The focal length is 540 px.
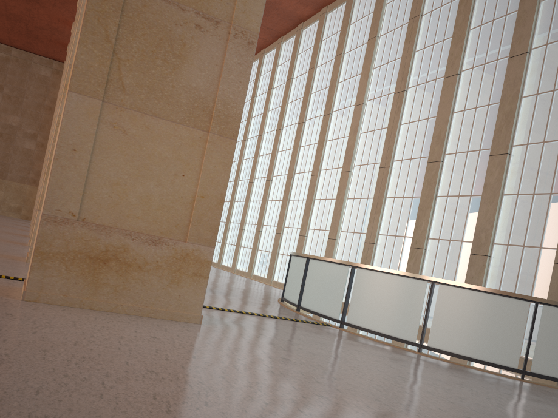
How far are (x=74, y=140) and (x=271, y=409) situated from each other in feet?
19.4

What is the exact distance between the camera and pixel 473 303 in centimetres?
1163

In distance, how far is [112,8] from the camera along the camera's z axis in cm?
933

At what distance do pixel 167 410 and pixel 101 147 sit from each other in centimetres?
578

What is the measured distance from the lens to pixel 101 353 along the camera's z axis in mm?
6241

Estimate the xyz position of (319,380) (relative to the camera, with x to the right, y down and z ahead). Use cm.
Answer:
(55, 232, 714)

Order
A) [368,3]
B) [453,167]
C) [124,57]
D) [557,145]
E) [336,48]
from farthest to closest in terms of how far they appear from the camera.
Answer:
[336,48]
[368,3]
[453,167]
[557,145]
[124,57]

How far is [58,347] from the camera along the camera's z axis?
6098 mm

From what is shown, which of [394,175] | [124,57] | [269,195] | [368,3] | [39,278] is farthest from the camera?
[269,195]

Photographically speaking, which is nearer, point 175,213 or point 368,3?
point 175,213

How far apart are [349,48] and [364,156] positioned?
751 centimetres

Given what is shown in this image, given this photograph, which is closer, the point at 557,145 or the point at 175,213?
the point at 175,213

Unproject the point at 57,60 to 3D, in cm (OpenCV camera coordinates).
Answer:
(-2358, -1577, 5862)

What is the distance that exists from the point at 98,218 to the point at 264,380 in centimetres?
446

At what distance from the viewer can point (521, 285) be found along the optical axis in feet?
54.2

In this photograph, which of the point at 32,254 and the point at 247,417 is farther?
the point at 32,254

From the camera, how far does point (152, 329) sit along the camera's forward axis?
8453mm

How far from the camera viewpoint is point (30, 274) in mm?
8772

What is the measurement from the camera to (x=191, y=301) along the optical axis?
9.89m

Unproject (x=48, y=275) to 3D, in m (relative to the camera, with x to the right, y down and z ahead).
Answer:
(-3.82, 1.11, 8.89)

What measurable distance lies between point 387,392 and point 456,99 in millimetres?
16595

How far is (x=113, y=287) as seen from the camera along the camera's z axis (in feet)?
30.5

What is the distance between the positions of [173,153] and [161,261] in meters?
1.96
